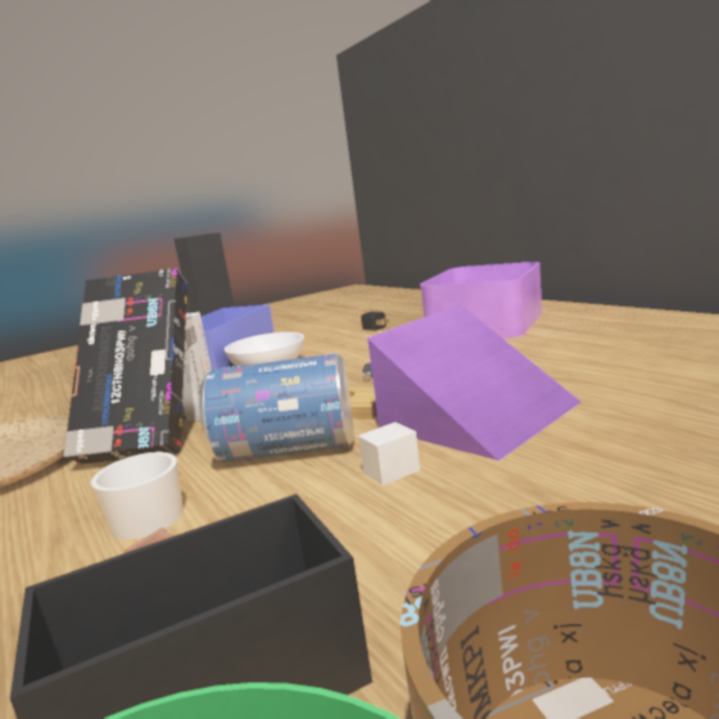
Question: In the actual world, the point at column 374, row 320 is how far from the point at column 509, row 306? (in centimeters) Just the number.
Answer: 21.6

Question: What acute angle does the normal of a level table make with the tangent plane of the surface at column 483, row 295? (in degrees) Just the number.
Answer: 0

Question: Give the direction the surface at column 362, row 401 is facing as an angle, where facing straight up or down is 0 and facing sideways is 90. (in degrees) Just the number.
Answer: 2

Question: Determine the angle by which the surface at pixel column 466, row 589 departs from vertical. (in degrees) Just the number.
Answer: 1

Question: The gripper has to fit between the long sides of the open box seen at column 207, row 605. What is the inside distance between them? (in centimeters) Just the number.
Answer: 5.6

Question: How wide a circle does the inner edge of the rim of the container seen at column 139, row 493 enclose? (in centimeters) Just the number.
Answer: 4.7

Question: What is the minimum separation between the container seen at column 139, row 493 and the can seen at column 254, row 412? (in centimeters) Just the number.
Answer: 3.4

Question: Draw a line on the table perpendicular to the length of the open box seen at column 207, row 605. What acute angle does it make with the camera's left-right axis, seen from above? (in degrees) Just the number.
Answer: 66

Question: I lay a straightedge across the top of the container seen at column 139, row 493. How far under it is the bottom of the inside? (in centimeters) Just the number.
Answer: 2.8

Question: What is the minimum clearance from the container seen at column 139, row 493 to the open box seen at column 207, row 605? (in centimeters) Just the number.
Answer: 11.8

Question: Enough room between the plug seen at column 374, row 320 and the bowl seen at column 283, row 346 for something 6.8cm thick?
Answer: yes

